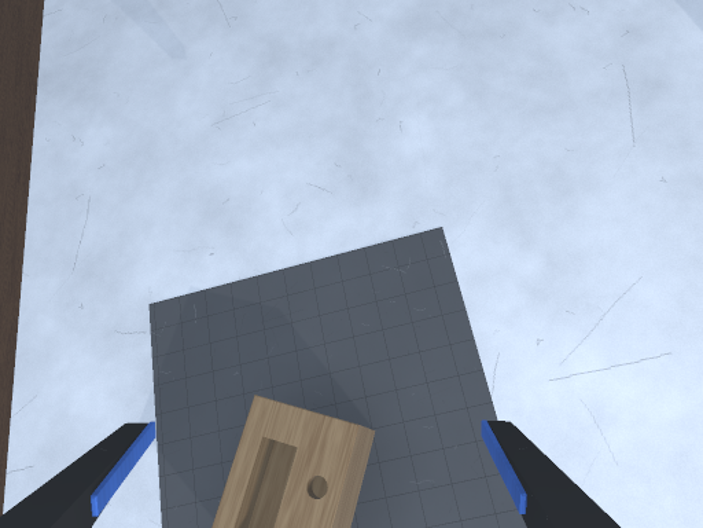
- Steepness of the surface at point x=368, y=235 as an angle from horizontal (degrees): 0
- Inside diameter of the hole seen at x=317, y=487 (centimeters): 1.1
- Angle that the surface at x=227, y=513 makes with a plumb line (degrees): 90
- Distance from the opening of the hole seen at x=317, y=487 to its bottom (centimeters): 1.0
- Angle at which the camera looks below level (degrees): 67
